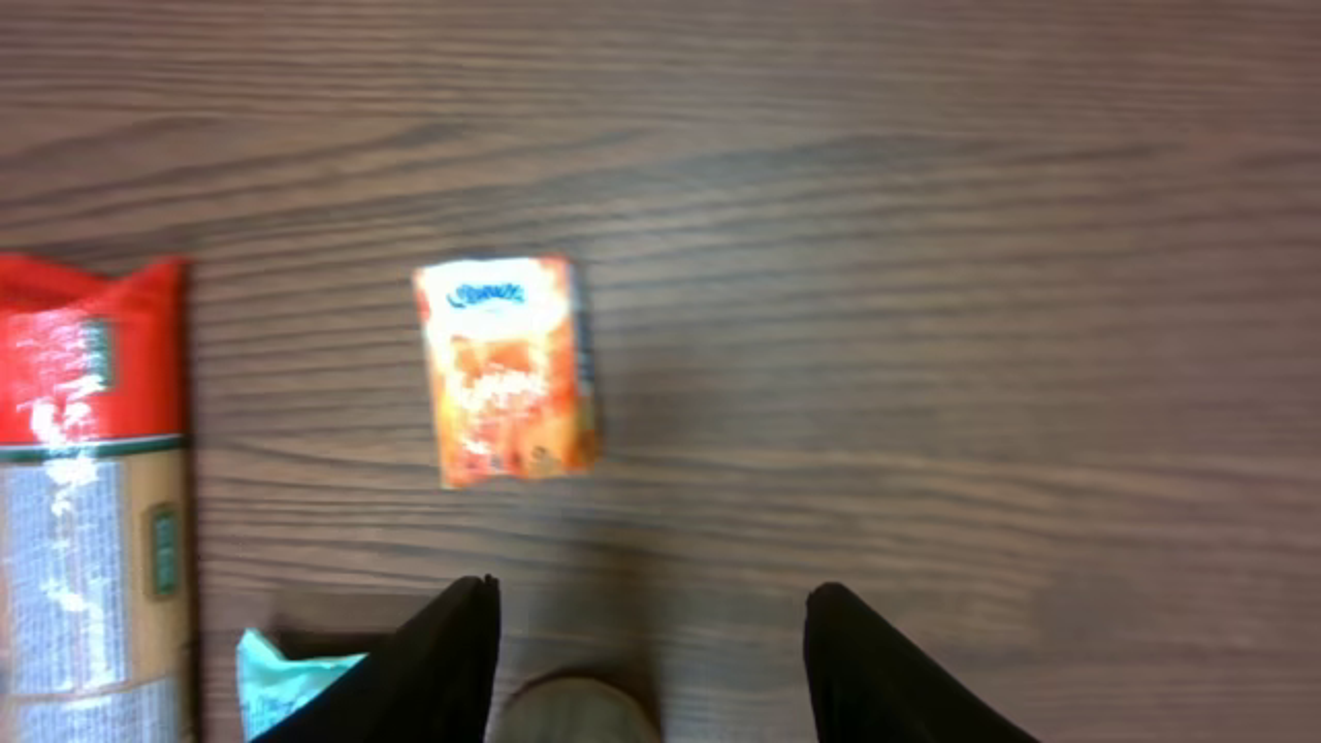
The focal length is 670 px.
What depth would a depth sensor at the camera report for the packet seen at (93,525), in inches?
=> approx. 8.6 inches
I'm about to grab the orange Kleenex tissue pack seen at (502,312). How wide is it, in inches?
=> approx. 2.1 inches
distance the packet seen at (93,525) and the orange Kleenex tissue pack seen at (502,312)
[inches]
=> approx. 6.0 inches
